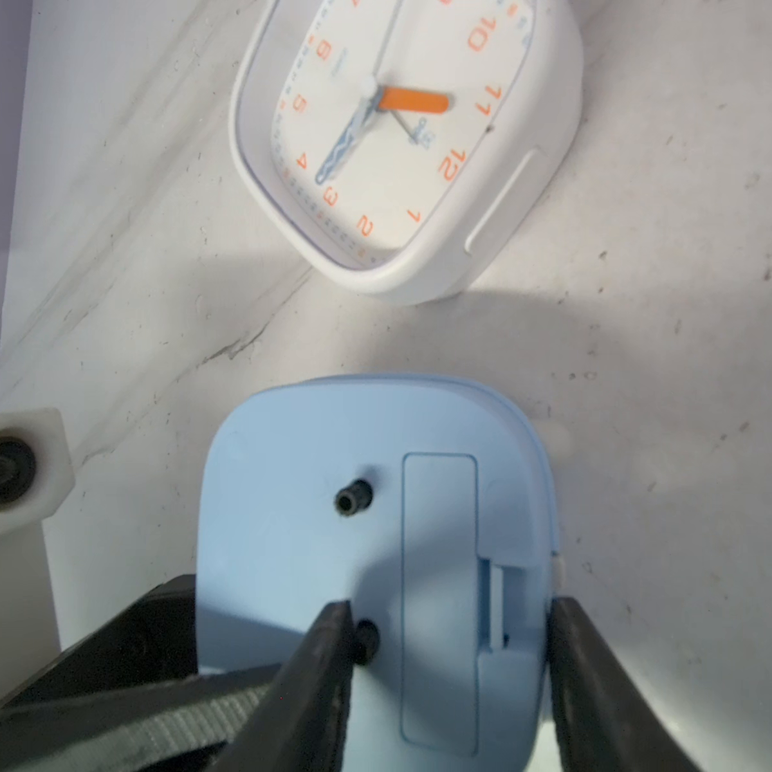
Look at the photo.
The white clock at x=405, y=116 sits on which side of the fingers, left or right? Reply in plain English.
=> In this image, the white clock at x=405, y=116 sits on the gripper's left.
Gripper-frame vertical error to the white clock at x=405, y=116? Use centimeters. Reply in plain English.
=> The up/down move of the end effector in its own frame that lines it up with the white clock at x=405, y=116 is 9.4 centimeters up.
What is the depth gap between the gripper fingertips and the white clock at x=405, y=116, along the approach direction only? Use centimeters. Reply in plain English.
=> The along-axis distance from the fingertips to the white clock at x=405, y=116 works out to 7.5 centimeters.
